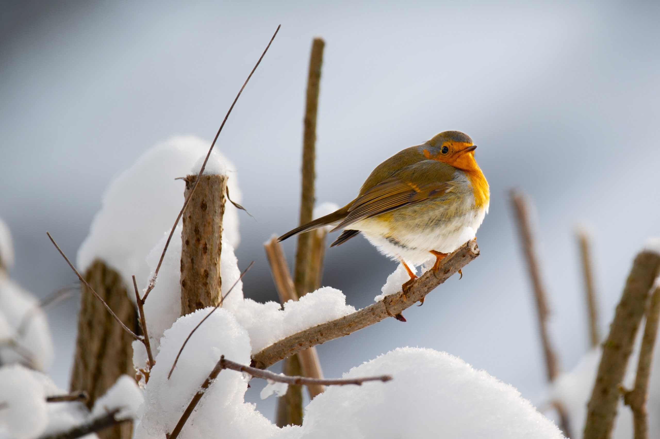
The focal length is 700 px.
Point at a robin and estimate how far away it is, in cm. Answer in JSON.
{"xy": [416, 202], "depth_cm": 42.2}
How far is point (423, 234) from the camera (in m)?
0.405
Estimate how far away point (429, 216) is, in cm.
40.8
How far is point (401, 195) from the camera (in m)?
0.433
